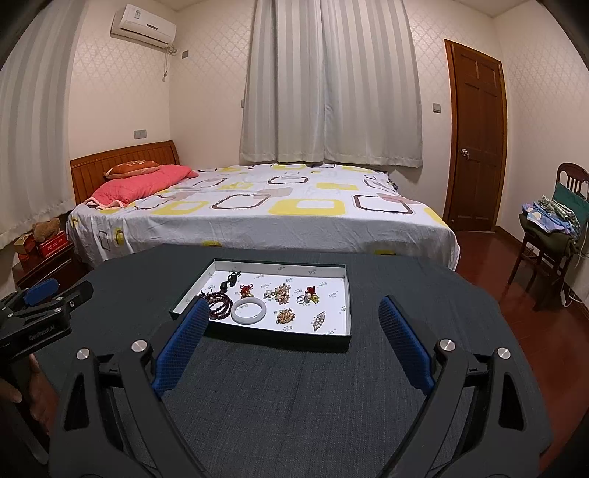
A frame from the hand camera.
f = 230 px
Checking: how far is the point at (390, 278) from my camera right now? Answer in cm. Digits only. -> 51.3
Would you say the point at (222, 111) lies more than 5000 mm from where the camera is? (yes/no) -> no
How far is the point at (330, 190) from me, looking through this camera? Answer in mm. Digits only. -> 1034
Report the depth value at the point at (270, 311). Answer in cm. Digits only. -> 42.1
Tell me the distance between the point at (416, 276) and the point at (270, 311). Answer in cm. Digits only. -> 36.8
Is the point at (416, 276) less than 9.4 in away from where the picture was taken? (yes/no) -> no
